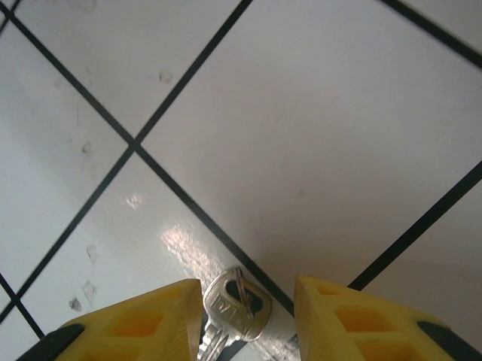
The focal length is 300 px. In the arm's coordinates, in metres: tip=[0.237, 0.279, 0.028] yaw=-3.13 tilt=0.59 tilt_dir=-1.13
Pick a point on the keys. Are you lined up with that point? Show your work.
Keys: at (230, 312)
Where the gripper would land: (260, 279)
Gap right in the image ≈ -0.011 m
Gap up in the image ≈ -0.012 m
Image right, in the arm's axes = (cos(yaw), sin(yaw)) = (cos(-3.13), sin(-3.13)) = (-1.000, -0.012)
Image up, in the arm's axes = (-sin(yaw), cos(yaw)) = (0.012, -1.000)
Move = gap right × image right + gap up × image up = -0.011 × (-1.000, -0.012) + (-0.012) × (0.012, -1.000) = (0.011, 0.012) m
Goal = tip + move = (0.237, 0.279) + (0.011, 0.012) = (0.248, 0.291) m
Distance to move = √(0.011² + 0.012²) = 0.016 m
Lined up (within 0.02 m)? 0.016 < 0.02, so yes
